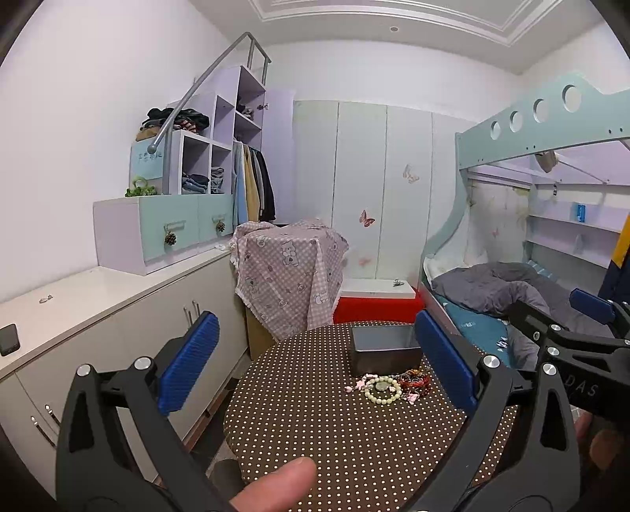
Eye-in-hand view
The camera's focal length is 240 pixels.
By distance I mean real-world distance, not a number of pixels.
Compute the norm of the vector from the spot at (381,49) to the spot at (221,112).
About 152 centimeters.
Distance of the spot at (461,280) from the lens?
About 146 centimeters.
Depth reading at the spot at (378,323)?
About 63 centimeters.
